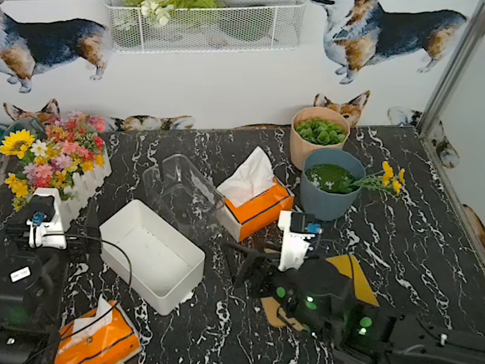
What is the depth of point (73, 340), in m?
0.800
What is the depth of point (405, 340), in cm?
56.4
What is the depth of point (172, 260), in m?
0.994
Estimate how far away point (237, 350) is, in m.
0.869
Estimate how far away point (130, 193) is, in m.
1.108
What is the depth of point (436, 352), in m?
0.533
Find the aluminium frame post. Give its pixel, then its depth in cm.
(451, 87), 113.9 cm
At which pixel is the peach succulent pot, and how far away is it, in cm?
(311, 129), 106.8 cm
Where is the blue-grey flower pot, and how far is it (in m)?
(331, 180), 1.037 m
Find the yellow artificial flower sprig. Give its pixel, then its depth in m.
(390, 179), 0.934 m
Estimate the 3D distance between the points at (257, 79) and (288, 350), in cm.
64.7
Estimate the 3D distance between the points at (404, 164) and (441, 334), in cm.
71.3
